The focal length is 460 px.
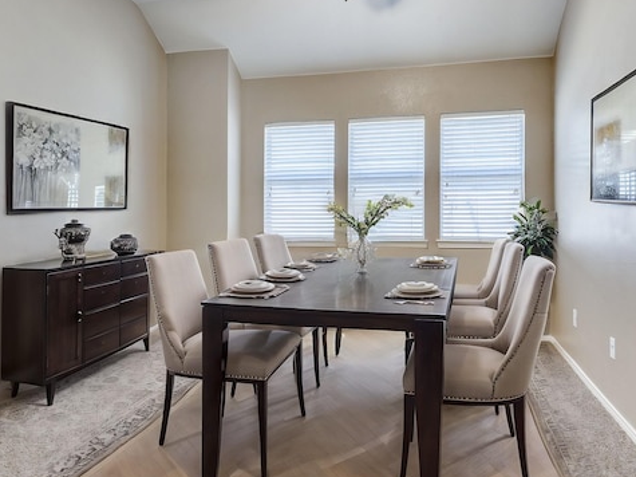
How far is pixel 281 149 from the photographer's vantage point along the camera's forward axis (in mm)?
5235

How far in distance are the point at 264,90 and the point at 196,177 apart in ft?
4.13

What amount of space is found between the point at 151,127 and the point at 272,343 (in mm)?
3245

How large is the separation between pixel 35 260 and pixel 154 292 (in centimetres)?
165

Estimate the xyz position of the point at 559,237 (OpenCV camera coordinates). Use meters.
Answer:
(2.26, -0.01, 4.22)

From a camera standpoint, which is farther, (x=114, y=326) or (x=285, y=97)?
(x=285, y=97)

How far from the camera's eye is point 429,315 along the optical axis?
6.24ft

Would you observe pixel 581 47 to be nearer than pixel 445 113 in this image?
Yes

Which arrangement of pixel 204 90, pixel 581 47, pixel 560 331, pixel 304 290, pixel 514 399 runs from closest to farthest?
pixel 514 399, pixel 304 290, pixel 581 47, pixel 560 331, pixel 204 90

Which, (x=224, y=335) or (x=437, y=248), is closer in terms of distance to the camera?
(x=224, y=335)

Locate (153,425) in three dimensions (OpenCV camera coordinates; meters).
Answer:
(-0.96, 1.09, 2.77)

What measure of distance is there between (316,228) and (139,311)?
204cm

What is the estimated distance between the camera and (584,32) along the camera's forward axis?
336 cm

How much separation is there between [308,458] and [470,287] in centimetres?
220

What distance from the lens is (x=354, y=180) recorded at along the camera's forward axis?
5.03m

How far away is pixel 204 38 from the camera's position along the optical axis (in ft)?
15.6

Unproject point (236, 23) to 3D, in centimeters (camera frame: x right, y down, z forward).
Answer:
(-81, -215, 456)

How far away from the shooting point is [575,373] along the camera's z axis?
3498 mm

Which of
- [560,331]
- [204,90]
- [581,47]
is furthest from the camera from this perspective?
[204,90]

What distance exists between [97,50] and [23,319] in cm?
238

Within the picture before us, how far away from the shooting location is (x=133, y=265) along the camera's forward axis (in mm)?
3875

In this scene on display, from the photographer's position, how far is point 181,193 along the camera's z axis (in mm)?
5072

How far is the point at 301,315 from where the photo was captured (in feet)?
6.82
